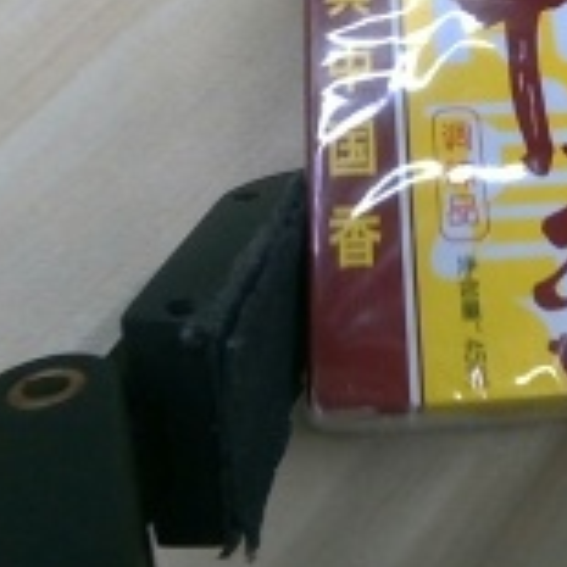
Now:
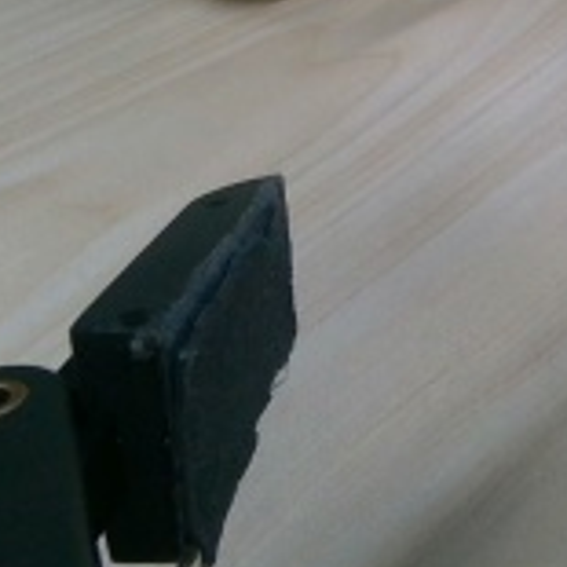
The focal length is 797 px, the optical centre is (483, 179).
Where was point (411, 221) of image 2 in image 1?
out of view
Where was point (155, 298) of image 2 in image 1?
on the gripper
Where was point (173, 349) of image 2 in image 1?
on the gripper
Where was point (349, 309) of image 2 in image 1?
out of view
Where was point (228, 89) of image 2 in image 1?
out of view
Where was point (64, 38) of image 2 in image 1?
out of view
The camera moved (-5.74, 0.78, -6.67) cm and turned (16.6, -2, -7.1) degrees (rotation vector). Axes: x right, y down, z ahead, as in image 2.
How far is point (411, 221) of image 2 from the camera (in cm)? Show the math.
Same point in image 1: out of view, so can't triangulate
Depth by eye: about 18.3 cm
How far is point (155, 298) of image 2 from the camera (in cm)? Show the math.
Same point in image 1: it moves with the camera, so can't triangulate
Depth by eye: about 6.9 cm
